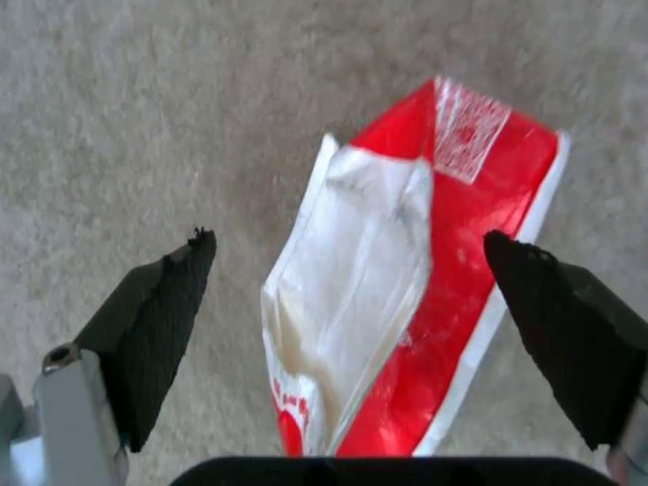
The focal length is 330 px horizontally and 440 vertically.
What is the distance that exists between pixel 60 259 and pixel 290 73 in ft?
0.55

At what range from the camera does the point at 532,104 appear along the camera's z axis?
0.495 feet

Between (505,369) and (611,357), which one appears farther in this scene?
(505,369)

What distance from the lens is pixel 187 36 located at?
6.56 inches

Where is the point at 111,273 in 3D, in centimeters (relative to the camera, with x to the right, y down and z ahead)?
(-12.9, 1.2, 19.7)

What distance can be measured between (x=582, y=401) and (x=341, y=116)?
0.12 m

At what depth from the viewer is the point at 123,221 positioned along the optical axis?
7.49 inches

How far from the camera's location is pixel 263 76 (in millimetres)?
165

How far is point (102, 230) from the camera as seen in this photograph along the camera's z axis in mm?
193

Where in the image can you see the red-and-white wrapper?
[404, 283]

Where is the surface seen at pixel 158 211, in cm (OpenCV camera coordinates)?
(-9.5, -1.4, 18.6)

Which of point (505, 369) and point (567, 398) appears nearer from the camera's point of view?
point (567, 398)

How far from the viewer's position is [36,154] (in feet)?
0.62

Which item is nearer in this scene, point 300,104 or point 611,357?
point 611,357

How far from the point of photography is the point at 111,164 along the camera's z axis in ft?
0.61

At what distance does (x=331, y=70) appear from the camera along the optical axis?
0.525ft

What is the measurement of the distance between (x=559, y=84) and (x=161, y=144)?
19.9cm

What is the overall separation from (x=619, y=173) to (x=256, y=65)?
177 millimetres
